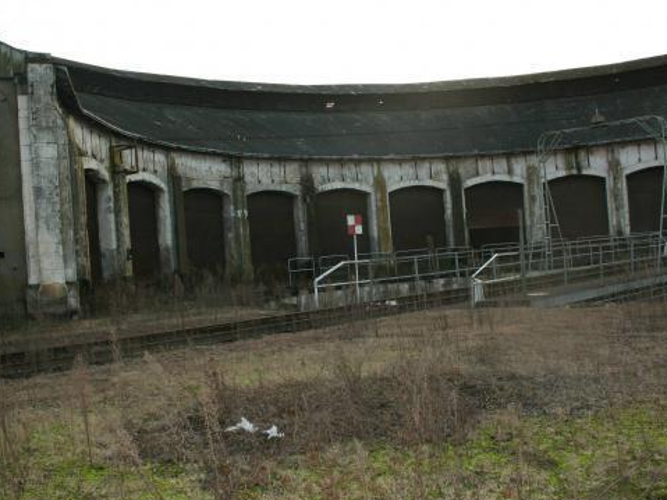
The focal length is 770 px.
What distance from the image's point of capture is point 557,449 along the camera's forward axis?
5.00 metres

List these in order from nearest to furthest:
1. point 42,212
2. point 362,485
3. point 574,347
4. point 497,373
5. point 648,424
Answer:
point 362,485 → point 648,424 → point 497,373 → point 574,347 → point 42,212

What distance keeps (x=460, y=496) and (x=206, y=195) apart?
778 inches

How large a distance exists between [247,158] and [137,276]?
600 cm

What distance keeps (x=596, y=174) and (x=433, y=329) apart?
18552mm

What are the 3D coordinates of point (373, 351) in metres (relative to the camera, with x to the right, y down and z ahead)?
(0.47, 1.18, 9.01)

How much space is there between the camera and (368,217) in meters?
27.4

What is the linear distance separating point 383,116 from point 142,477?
1067 inches

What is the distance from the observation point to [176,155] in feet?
70.8

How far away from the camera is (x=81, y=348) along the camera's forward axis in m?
9.54

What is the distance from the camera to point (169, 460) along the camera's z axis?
525cm

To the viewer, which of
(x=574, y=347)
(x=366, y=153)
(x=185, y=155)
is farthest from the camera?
(x=366, y=153)

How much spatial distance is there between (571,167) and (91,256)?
17.6m

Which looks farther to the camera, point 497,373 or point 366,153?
point 366,153

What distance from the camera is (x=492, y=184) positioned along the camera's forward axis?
2836 centimetres

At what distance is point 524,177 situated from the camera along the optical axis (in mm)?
27663

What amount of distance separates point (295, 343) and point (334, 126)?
64.1ft

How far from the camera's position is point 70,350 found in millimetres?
9506

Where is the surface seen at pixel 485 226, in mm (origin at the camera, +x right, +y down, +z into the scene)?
(5613, -877, 28579)

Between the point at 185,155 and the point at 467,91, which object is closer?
the point at 185,155

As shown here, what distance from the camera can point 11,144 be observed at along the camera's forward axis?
44.7 feet

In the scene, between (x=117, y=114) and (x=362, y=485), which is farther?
(x=117, y=114)

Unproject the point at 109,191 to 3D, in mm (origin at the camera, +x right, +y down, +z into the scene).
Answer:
(-5140, -1343, 17761)
